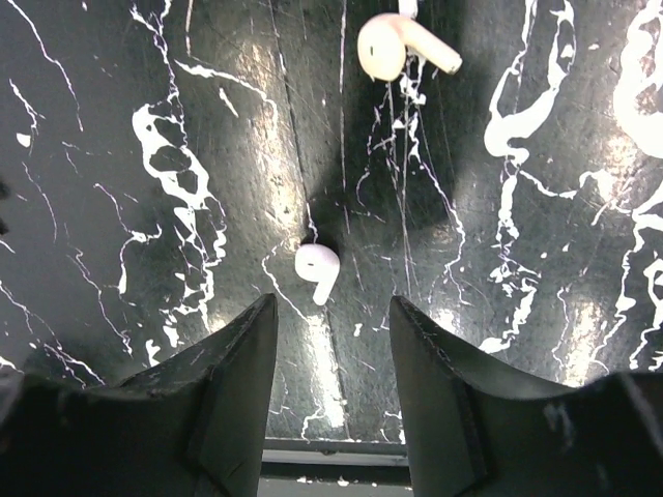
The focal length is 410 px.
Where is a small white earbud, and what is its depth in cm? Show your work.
Location: (316, 261)
Edges: (297, 274), (338, 274)
Apparent size = 338 − 297 = 41 px
Real size ≈ 1.7 cm
Distance = focal length × real size ÷ apparent size = 410 × 1.7 ÷ 41 = 17.0 cm
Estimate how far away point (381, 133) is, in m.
0.144
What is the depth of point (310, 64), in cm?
13.5
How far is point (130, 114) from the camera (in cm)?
15.3
